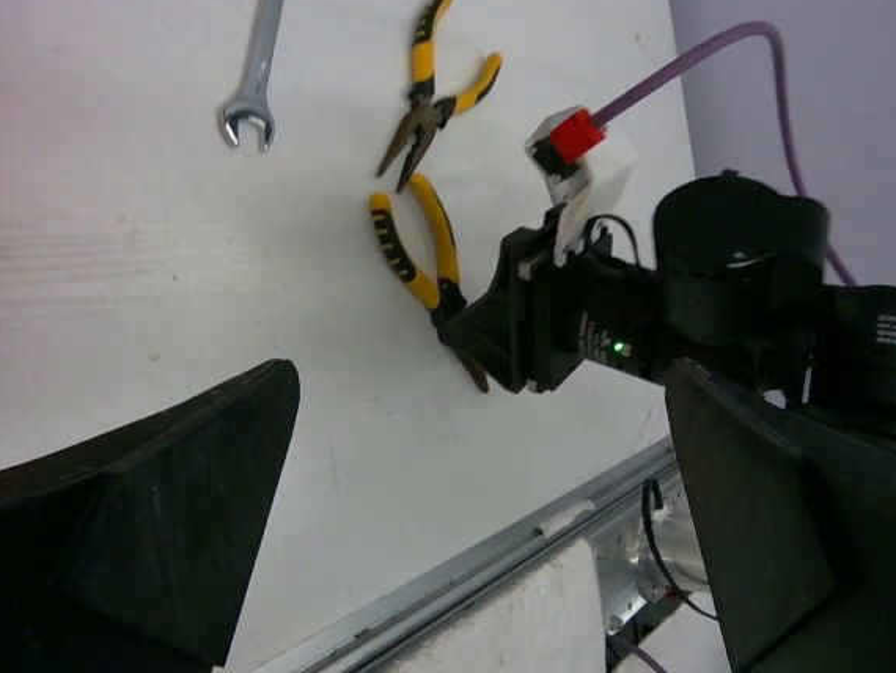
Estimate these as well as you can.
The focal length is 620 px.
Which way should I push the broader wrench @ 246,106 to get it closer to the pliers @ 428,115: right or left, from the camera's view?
Right
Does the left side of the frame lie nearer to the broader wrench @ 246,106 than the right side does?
Yes
